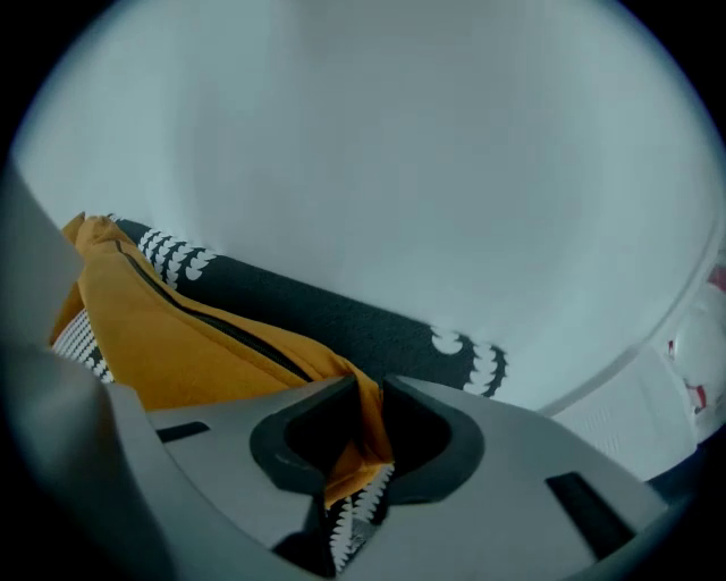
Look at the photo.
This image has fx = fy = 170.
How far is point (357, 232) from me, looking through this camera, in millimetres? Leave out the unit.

182

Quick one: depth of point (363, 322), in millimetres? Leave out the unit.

207

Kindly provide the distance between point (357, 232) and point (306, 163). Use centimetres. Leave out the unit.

9.2

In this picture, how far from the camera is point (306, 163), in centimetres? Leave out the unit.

15.0

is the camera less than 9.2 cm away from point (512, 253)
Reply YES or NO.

NO

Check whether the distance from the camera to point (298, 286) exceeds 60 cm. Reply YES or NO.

NO

